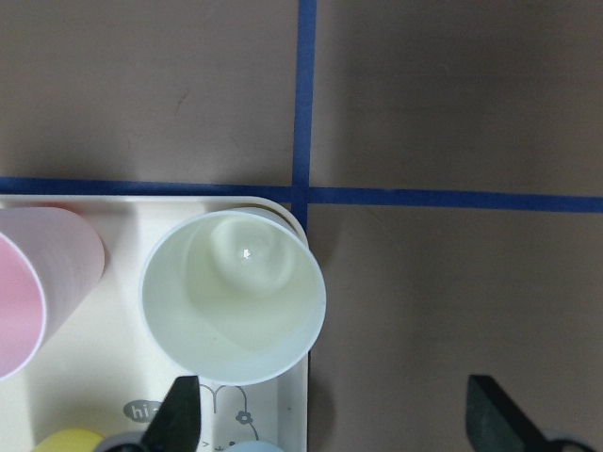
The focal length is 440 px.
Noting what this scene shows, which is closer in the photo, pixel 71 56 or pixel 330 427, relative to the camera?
pixel 71 56

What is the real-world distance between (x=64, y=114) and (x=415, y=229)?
0.699ft

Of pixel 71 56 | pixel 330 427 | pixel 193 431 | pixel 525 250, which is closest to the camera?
pixel 193 431

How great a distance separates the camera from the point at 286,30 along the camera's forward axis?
24.0cm

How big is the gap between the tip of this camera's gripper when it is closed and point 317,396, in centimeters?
13.3

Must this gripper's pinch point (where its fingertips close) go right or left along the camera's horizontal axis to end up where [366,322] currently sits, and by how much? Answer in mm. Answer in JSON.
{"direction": "right", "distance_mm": 26}

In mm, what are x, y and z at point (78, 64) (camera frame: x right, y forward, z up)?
(-124, 241, 90)

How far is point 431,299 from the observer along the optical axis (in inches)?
10.68

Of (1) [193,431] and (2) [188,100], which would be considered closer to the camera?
(1) [193,431]

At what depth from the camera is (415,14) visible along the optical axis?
24.0 centimetres

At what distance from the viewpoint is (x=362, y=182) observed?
0.257 metres

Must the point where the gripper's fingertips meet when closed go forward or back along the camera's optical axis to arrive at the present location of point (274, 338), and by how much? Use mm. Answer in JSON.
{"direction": "forward", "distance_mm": 57}

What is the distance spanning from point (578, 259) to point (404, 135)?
0.438 ft

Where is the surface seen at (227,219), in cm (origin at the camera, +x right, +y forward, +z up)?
(-4.5, 25.6, 0.5)

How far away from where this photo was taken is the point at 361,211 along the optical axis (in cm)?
26.0

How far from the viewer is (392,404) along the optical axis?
28.4 cm

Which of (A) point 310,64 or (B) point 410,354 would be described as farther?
(B) point 410,354

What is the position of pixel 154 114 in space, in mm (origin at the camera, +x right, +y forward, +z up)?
(-85, 247, 64)

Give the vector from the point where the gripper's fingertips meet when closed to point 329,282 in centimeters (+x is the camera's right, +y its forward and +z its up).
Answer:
(0.3, 10.8, 2.4)

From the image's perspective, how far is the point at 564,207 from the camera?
0.262 meters

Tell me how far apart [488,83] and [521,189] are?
0.214 feet

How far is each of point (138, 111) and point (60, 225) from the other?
0.075m

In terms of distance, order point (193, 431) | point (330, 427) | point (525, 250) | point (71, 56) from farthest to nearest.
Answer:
point (330, 427), point (525, 250), point (71, 56), point (193, 431)

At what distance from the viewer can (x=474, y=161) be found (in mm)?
256

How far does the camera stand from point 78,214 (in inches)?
9.93

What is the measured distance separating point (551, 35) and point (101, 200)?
27.0cm

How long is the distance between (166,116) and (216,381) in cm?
14.7
